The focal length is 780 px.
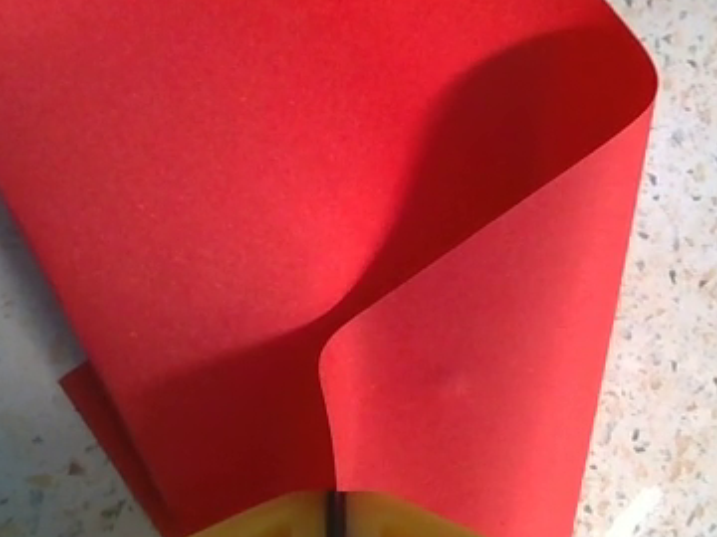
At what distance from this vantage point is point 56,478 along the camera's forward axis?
0.299ft

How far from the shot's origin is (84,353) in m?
0.092

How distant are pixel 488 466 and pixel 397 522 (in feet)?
0.125

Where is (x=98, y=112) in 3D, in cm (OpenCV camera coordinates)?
(-3.0, -1.8, 8.8)

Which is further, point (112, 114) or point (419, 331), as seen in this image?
point (419, 331)

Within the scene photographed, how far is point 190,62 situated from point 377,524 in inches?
2.28

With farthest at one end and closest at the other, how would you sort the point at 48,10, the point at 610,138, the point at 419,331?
the point at 610,138, the point at 419,331, the point at 48,10

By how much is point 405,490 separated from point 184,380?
0.037m

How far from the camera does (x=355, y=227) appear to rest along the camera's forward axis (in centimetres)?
10.7

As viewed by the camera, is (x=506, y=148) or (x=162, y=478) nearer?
(x=162, y=478)

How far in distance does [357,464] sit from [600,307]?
0.175ft

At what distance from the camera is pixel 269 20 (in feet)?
0.329

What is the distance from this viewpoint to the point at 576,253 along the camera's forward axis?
0.411 ft

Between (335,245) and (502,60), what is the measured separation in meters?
0.042

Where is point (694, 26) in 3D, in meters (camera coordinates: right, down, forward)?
(0.065, -0.047, 0.152)

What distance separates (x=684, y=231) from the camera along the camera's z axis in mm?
151

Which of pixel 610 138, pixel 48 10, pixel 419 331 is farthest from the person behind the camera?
pixel 610 138

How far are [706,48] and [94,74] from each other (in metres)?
0.121

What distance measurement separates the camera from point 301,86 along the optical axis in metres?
0.103

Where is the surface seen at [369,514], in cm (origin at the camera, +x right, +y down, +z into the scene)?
(0.1, 2.6, 8.2)

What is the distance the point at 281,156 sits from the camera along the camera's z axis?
0.101m

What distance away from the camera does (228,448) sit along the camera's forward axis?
3.81 inches

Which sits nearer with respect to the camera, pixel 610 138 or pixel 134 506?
pixel 134 506
